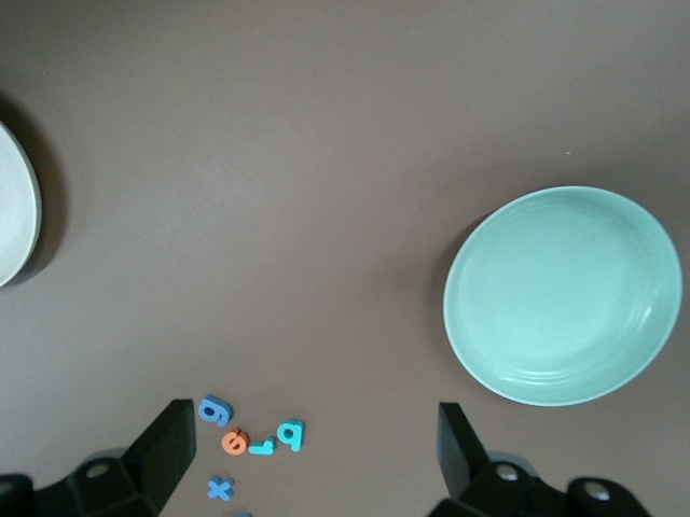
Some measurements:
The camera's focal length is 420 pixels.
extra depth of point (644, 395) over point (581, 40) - 6.7 cm.
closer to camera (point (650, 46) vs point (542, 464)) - Point (650, 46).
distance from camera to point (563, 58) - 33.3 cm.
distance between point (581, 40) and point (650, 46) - 5.3 cm.
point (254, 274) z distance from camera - 39.6 cm.
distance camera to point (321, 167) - 36.8 cm.
